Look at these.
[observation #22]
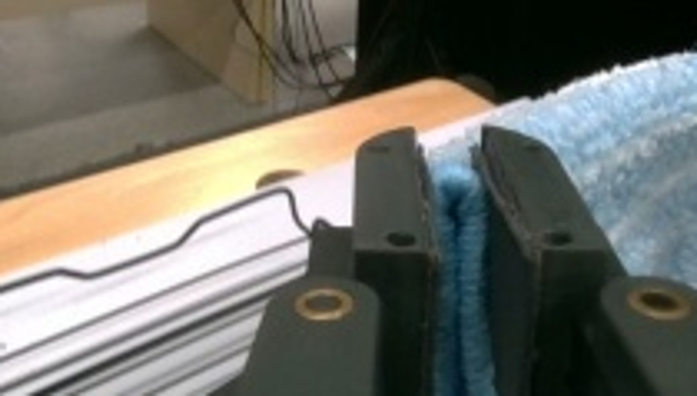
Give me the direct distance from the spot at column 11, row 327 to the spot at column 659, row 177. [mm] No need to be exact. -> 345
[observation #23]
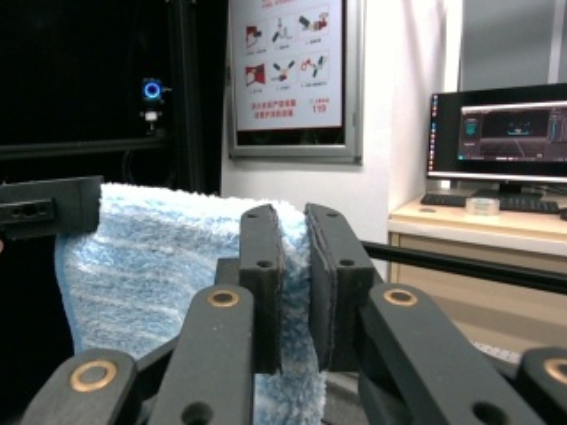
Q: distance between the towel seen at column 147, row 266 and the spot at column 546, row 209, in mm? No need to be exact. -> 1499
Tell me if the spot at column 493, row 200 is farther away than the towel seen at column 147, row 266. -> Yes
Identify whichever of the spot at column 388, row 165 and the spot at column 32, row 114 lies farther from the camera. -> spot at column 388, row 165
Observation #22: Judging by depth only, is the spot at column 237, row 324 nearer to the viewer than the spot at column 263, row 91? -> Yes
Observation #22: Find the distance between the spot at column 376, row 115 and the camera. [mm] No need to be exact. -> 645
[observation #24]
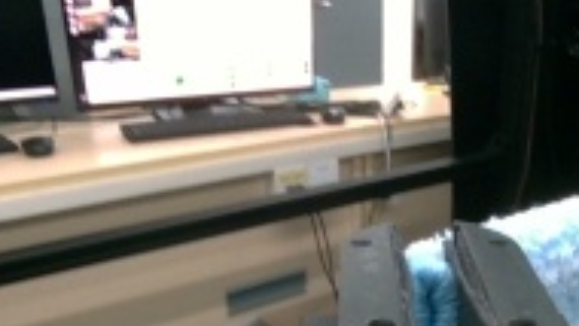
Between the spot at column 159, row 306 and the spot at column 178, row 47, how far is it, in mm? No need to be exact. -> 630
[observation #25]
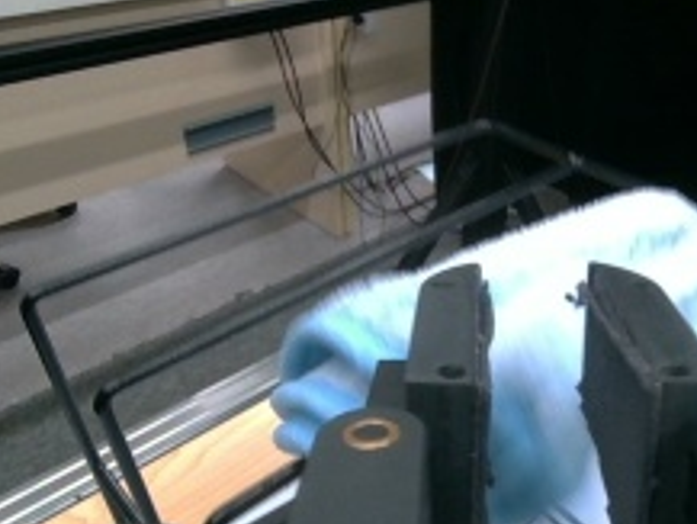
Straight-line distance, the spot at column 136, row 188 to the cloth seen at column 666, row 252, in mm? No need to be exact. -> 2085
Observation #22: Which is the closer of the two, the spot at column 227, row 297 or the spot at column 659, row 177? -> spot at column 659, row 177
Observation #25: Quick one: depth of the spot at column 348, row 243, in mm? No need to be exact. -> 1844
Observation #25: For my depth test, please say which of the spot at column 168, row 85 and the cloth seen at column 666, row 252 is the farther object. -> spot at column 168, row 85
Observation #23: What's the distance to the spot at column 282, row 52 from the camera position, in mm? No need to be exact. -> 1478
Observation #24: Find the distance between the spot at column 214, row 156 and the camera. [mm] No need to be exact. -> 1389
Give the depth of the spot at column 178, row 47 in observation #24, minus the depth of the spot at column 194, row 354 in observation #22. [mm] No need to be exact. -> 1285
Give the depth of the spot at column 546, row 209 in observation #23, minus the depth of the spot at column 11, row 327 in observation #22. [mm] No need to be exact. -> 953
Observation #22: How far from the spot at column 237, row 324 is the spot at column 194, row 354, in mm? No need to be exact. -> 30
